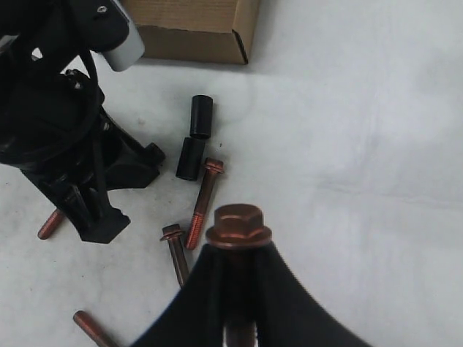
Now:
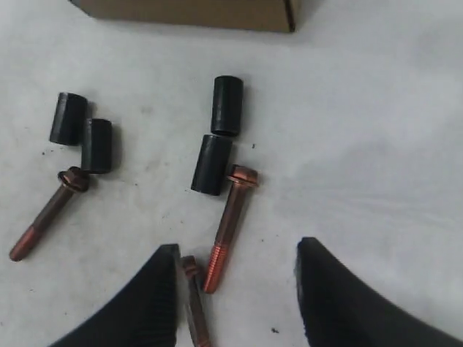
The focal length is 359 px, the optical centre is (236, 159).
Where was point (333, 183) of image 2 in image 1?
[277, 168]
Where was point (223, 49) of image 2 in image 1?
[197, 76]
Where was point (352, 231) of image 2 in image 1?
[291, 200]
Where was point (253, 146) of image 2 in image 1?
[220, 145]
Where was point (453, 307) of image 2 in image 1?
[359, 248]
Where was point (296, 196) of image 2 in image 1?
[252, 178]
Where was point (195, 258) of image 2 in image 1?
[180, 226]
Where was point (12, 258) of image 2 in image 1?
[39, 237]
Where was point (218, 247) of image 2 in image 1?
[196, 215]
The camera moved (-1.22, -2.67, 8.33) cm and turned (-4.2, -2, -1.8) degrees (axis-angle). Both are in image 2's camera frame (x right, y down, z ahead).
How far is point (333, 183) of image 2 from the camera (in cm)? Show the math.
In image 1: (277, 168)
Lens distortion: small
With the camera's turn undone = (277, 168) rotated by (4.2, 2, 1.8) degrees = (290, 143)
Shift in x = 290 - 333 = -43 px
Pixels from centre = 290 - 236 = 54 px
Depth = (focal length * move right - pixels from centre * move ahead) / shift = (359 * (-1.22) - 54 * 8.33) / (-43) = (-437.98 - 449.82) / (-43) = -887.8 / (-43) = 20.6 cm
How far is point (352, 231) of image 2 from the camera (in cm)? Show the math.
In image 1: (291, 200)
Lens distortion: small
With the camera's turn undone = (291, 200) rotated by (4.2, 2, 1.8) degrees = (303, 176)
Shift in y = 176 - 231 = -55 px
Pixels from centre = 176 - 159 = 17 px
Depth = (focal length * move down - pixels from centre * move ahead) / shift = (359 * (-2.67) - 17 * 8.33) / (-55) = (-958.53 - 141.61) / (-55) = -1100.14 / (-55) = 20.0 cm
